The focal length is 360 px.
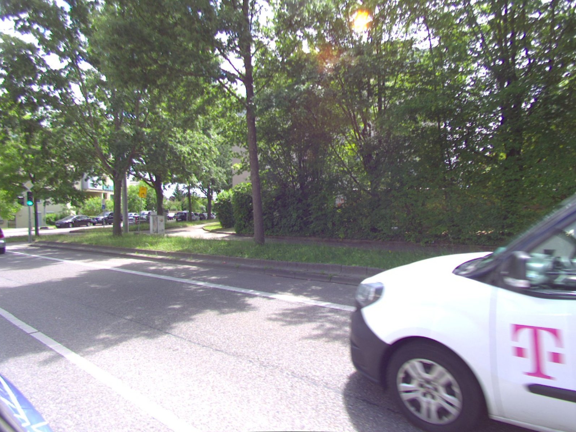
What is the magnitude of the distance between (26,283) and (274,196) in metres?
10.1

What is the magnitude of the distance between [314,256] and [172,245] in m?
7.78

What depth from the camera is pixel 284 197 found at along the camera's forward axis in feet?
57.9

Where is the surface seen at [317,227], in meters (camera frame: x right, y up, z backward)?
(1.28, -0.47, -15.49)

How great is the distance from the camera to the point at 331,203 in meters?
16.1

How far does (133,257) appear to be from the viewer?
13.6 meters

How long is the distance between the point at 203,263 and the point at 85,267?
4.13m

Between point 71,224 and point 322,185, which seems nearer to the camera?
point 322,185

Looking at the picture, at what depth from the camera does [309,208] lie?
1842cm

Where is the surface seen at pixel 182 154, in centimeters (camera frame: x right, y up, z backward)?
(-563, 318, -1926)

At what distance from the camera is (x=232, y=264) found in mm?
10454

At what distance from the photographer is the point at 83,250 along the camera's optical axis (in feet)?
56.4

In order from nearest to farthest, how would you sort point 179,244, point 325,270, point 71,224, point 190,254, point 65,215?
1. point 325,270
2. point 190,254
3. point 179,244
4. point 71,224
5. point 65,215

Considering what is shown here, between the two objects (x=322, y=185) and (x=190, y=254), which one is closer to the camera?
(x=190, y=254)

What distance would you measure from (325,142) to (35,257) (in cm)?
1362

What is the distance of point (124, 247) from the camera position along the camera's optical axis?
1532 cm

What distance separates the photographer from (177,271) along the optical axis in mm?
10474

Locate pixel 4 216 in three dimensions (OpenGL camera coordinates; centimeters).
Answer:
(-3450, -8, -4432)

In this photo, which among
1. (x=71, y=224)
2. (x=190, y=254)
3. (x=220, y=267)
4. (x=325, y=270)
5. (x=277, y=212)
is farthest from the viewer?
(x=71, y=224)

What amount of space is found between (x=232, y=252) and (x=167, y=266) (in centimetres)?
208

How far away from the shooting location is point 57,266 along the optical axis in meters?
12.6

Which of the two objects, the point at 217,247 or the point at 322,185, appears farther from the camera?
the point at 322,185

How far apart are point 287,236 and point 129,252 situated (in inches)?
265
